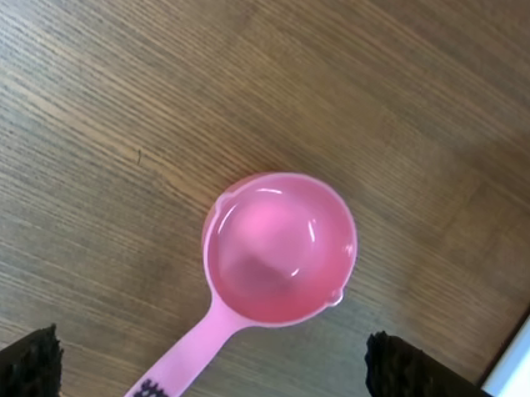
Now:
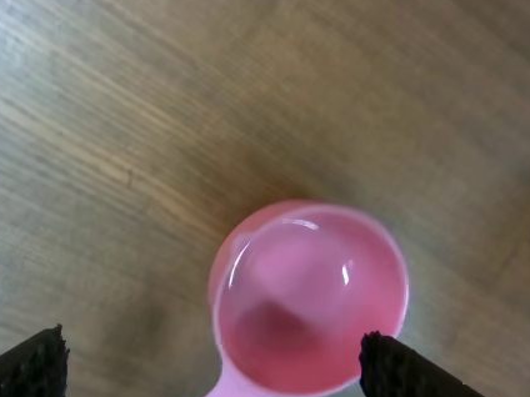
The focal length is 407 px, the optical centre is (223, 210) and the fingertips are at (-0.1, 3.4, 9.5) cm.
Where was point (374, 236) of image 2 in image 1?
[327, 198]
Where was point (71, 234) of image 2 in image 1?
[94, 201]
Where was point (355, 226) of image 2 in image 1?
[314, 192]
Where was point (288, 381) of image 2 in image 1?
[265, 313]
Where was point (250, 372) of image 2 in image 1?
[235, 308]
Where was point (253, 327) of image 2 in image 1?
[238, 277]
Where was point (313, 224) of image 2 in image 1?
[281, 191]
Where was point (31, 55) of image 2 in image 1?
[63, 62]
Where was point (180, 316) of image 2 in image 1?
[180, 268]
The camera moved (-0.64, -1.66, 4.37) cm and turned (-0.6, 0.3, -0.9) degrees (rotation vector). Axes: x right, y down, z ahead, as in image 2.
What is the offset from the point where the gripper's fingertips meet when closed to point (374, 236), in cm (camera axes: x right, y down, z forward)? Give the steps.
Match in image 1: (327, 198)
Lens distortion: small
With the camera's turn undone = (327, 198) rotated by (0.6, -0.3, 0.9) degrees = (325, 195)
Shift in x = 325 - 374 = -49 px
Pixels from centre = 325 - 223 = 102 px
Depth = (focal length × move right - pixels from centre × move ahead) / shift = (407 × (-0.64) - 102 × 4.37) / (-49) = (-260.48 - 445.74) / (-49) = -706.22 / (-49) = 14.4 cm
Right of the camera = (x - centre x) × depth / focal length = (374 - 223) × 14.4 / 407 = 5.3 cm
Down from the camera = (y - centre y) × depth / focal length = (236 - 210) × 14.4 / 407 = 0.9 cm
From the fingertips = (right, down, depth) - fingertips = (5.3, 0.9, 14.4) - (-0.1, 3.4, 9.5) = (5.4, -2.5, 4.9) cm
If I closed now, would that point be between the fingertips? no
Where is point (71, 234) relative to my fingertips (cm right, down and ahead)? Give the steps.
Match in image 1: (94, 201)
Lens distortion: small
With the camera's turn undone = (94, 201) rotated by (0.6, -0.3, 0.9) degrees = (92, 195)
Shift in y = 195 - 234 = -39 px
Pixels from centre = 195 - 210 = -15 px
Depth = (focal length × move down - pixels from centre × move ahead) / shift = (407 × (-1.66) - (-15) × 4.37) / (-39) = (-675.62 - (-65.55)) / (-39) = -610.07 / (-39) = 15.6 cm
Right of the camera = (x - centre x) × depth / focal length = (71 - 223) × 15.6 / 407 = -5.8 cm
Down from the camera = (y - centre y) × depth / focal length = (234 - 210) × 15.6 / 407 = 0.9 cm
From the fingertips = (right, down, depth) - fingertips = (-5.8, 0.9, 15.6) - (-0.1, 3.4, 9.5) = (-5.7, -2.5, 6.1) cm
If I closed now, would that point be between the fingertips? no
